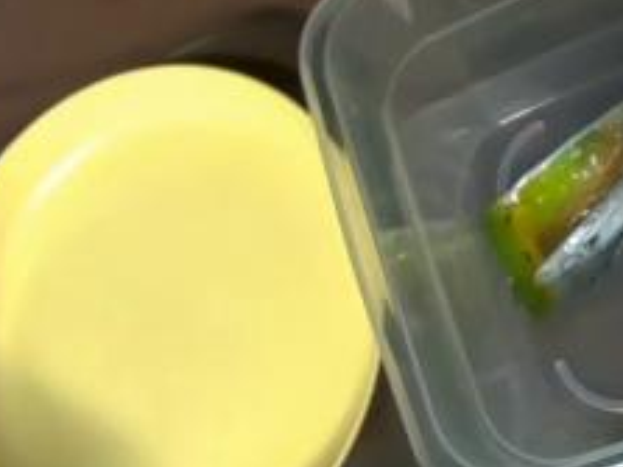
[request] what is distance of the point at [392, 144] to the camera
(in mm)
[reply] Approximately 238 millimetres.
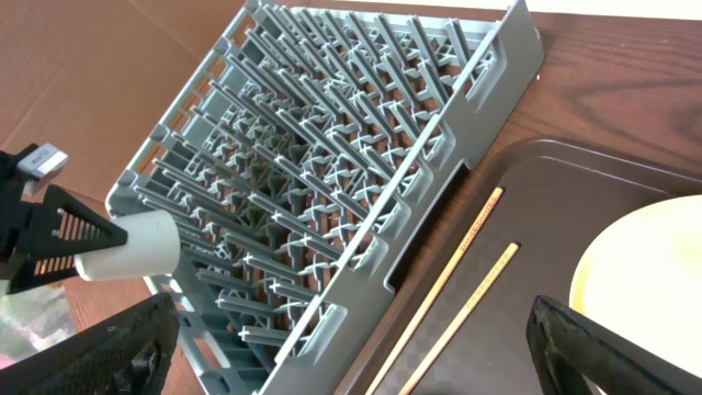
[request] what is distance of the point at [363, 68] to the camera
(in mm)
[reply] Approximately 446 millimetres.
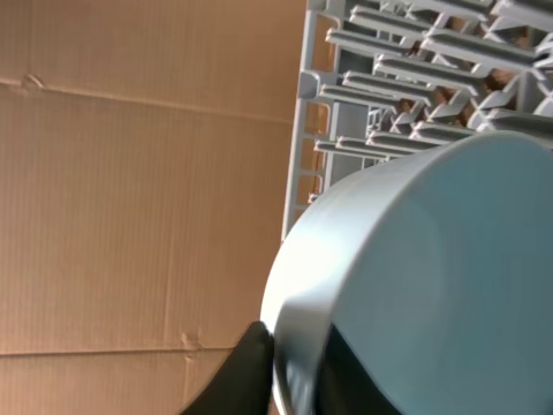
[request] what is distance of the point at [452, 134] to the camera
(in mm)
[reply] Approximately 217 millimetres.
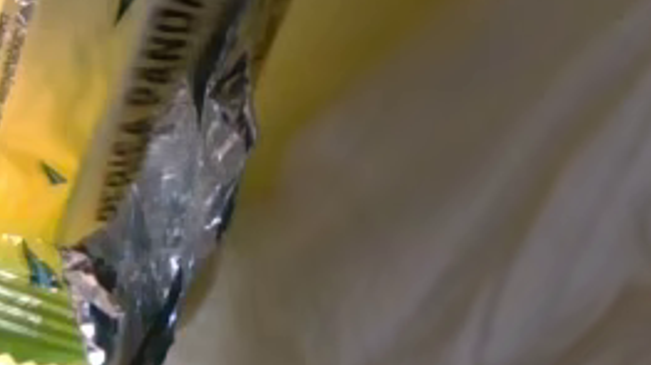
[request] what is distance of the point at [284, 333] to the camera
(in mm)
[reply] Approximately 110 millimetres.
